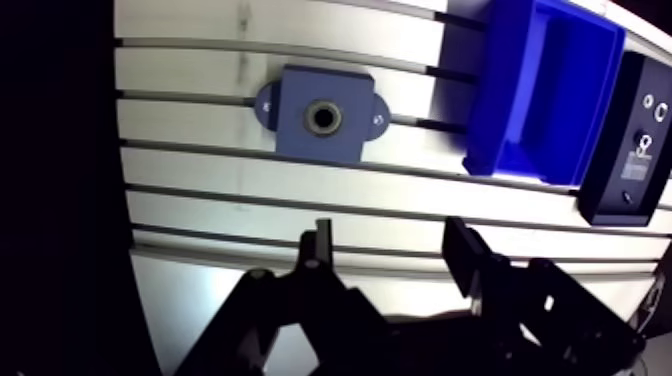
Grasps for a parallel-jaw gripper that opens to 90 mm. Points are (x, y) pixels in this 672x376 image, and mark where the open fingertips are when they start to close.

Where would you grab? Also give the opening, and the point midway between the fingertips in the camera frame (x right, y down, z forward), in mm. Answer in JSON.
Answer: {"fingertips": [[272, 104], [374, 117]], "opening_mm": 90, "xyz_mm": [2, -70, 328]}

